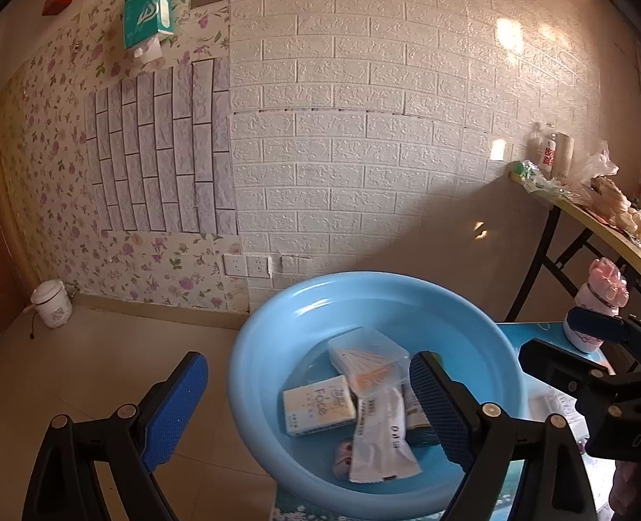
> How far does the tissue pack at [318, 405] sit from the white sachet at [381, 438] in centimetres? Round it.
My estimate is 7 cm.
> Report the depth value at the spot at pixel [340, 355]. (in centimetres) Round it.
Maybe 28 cm.
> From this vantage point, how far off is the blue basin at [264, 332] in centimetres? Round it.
Roughly 23 cm from the viewpoint.
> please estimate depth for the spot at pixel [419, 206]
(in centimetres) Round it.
80 cm, roughly.
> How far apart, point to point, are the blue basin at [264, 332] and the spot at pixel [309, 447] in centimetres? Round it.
12 cm
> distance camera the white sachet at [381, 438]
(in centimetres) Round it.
Depth: 17 cm.
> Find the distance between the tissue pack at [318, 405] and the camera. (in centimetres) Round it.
It's 22 cm away.
